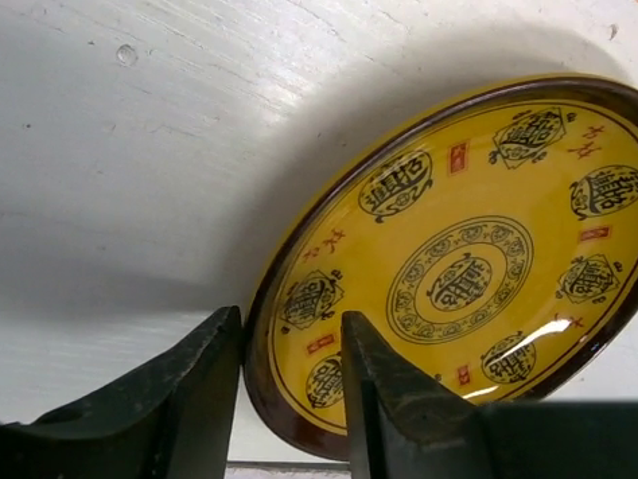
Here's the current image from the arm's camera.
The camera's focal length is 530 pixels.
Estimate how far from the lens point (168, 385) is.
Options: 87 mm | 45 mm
87 mm

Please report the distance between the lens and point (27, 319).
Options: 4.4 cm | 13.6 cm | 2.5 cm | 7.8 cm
13.6 cm

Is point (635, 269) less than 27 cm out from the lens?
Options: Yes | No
Yes

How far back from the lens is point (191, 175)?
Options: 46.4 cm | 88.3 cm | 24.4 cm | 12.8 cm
12.8 cm

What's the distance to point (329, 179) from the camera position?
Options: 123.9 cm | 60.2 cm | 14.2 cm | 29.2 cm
14.2 cm

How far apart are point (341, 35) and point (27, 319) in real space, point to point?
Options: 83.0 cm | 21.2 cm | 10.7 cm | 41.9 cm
10.7 cm

